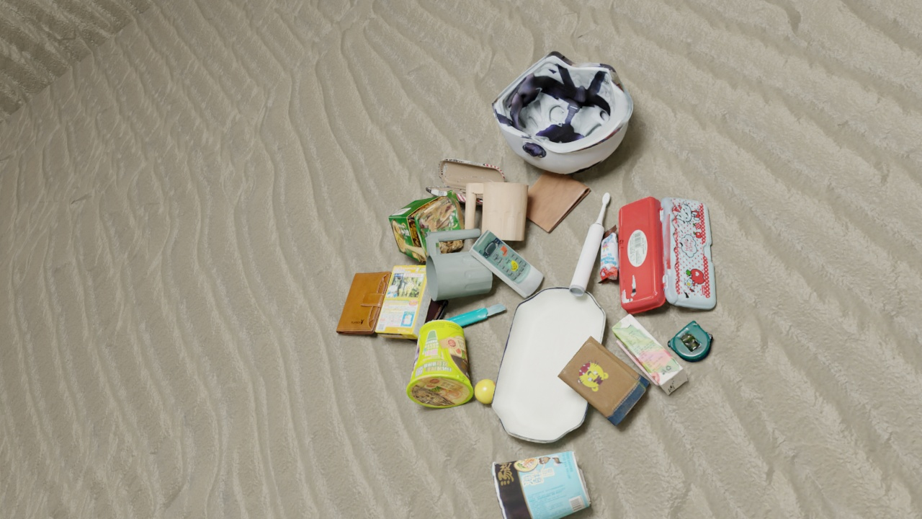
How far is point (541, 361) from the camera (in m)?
1.06
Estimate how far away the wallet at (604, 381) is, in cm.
100.2
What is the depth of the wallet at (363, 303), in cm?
130.1
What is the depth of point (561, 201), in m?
1.24
